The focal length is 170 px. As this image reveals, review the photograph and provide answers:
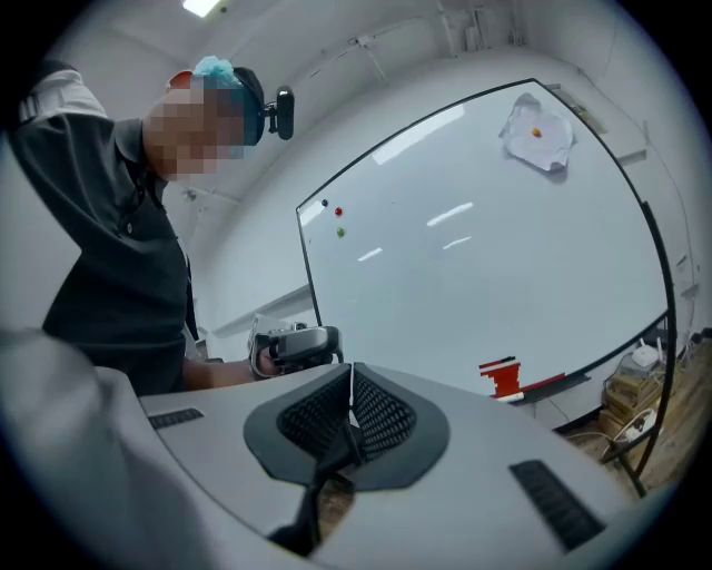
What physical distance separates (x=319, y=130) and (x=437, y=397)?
6.473ft

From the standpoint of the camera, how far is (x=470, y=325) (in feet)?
1.211

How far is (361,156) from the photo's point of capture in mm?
560

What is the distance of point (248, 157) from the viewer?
1396mm

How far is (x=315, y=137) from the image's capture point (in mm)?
1290

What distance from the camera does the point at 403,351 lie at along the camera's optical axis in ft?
1.507

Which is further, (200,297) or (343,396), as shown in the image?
(200,297)

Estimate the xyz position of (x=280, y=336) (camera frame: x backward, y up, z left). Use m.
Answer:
(-0.199, -0.069, 0.096)

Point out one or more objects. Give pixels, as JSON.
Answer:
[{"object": "eraser", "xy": [504, 376]}, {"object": "crumpled paper", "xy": [537, 131]}]

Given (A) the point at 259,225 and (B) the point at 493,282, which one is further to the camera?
(A) the point at 259,225

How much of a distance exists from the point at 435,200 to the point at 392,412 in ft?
1.654

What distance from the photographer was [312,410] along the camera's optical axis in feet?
0.224

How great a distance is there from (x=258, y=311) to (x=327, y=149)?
1.636 metres

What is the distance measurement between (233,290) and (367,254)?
2.091 m

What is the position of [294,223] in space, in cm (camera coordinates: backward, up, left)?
(-130.8, 49.7, 51.5)

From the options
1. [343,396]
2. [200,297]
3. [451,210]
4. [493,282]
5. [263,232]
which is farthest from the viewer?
[200,297]

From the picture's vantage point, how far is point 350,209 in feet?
1.884

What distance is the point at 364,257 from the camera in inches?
21.25
